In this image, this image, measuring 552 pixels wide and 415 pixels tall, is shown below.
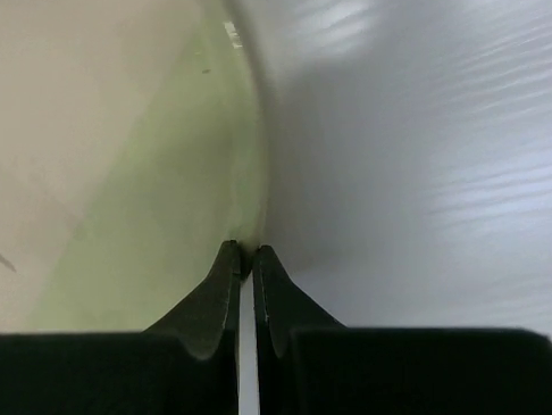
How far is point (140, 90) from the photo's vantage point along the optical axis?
134 millimetres

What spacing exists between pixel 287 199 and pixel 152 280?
63 mm

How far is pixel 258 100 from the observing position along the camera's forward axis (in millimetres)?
129

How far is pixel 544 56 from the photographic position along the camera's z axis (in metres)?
0.110

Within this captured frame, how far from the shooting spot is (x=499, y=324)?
14.4 cm

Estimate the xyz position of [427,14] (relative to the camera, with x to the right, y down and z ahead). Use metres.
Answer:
(0.037, -0.048, 0.110)

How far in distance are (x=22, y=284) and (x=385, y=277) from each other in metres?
0.146

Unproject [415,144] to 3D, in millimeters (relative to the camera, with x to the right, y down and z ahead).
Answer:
(38, -17, 123)

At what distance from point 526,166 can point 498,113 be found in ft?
0.060

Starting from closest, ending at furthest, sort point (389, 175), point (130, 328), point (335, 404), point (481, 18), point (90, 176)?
point (335, 404) → point (481, 18) → point (389, 175) → point (90, 176) → point (130, 328)

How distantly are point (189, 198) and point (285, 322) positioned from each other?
7.4 cm

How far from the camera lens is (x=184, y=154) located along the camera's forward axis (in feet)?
0.461

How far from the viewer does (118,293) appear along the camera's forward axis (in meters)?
0.172

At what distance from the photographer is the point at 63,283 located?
17.7 centimetres

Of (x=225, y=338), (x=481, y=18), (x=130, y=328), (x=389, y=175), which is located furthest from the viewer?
(x=130, y=328)

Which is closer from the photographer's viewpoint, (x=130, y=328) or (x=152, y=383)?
(x=152, y=383)

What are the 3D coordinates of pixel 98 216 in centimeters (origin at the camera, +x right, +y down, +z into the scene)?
(-6.4, 0.3, 15.8)

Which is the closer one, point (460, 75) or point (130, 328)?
point (460, 75)

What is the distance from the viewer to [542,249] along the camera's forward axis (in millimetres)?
132

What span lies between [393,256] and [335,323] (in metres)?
0.060

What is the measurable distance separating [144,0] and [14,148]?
73 mm

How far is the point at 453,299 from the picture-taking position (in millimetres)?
146
